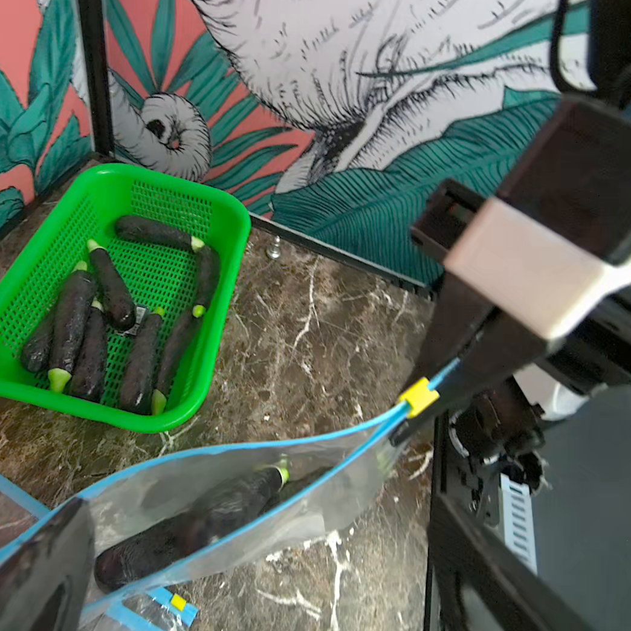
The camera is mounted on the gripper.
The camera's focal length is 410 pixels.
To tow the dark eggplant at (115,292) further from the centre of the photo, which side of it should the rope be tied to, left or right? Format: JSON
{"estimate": "left"}

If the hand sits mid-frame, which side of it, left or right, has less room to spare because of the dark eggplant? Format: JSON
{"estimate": "left"}

